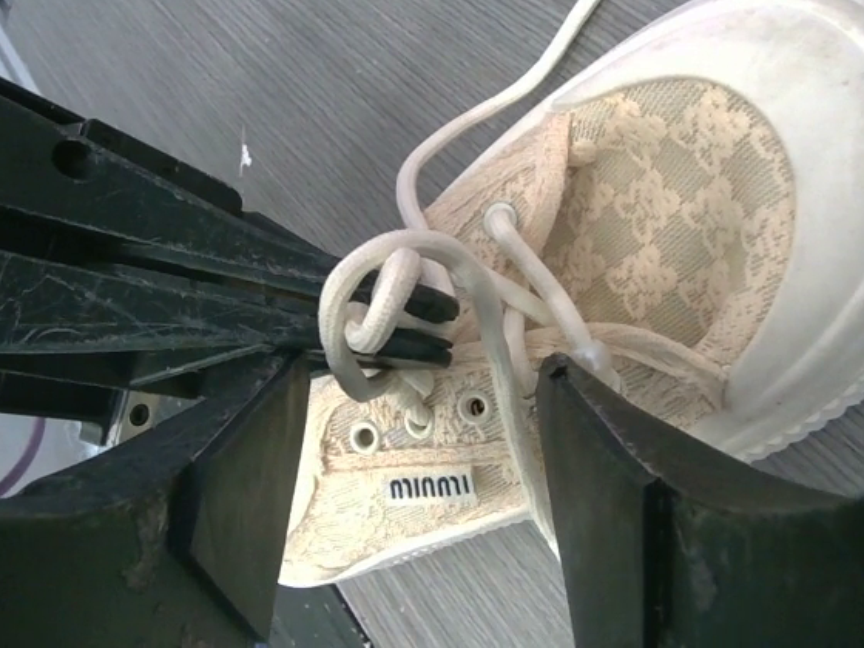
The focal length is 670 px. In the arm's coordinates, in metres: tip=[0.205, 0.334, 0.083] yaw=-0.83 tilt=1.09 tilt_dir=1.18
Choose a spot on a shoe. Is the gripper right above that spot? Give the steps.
Shoe: pixel (733, 204)
Going straight down, the gripper lands at: (569, 356)
Gap right in the picture ≈ 0.061 m
Gap up in the picture ≈ 0.032 m
Picture right, in the arm's axes = (cos(yaw), sin(yaw)) = (cos(-0.83), sin(-0.83)) = (0.675, -0.738)
Picture up, in the arm's axes = (-sin(yaw), cos(yaw)) = (0.738, 0.675)
Move = gap right × picture right + gap up × picture up = 0.061 × (0.675, -0.738) + 0.032 × (0.738, 0.675) = (0.065, -0.023) m
Target = tip + move = (0.205, 0.334) + (0.065, -0.023) = (0.270, 0.311) m
Distance to move = √(0.065² + (-0.023)²) = 0.069 m
Lined up (within 0.02 m)? 0.069 ≥ 0.02, so no
